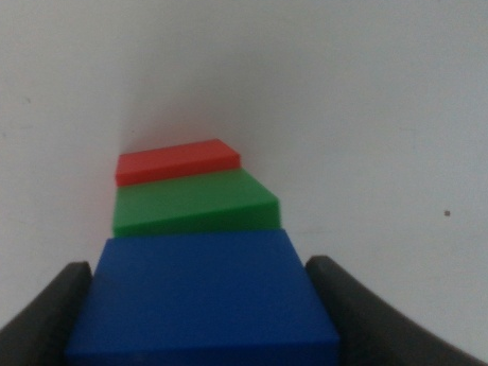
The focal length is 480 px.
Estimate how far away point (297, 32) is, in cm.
23.6
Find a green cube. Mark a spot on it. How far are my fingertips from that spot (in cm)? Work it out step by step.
Where the fingertips would meet: at (204, 299), depth: about 11.9 cm
Green cube: at (215, 202), depth: about 18.4 cm
Ahead = object depth - fingertip depth = 18.4 - 11.9 = 6.5 cm
Right of the fingertips: about 0.7 cm
Down from the fingertips: about -2.1 cm
Straight-line distance = sqrt(ahead^2 + right^2 + down^2) = sqrt(6.5^2 + 0.7^2 + (-2.1)^2) = 6.9 cm
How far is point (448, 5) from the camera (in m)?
0.243
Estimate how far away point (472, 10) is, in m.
0.245
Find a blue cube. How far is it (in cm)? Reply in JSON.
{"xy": [202, 300], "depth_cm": 11.3}
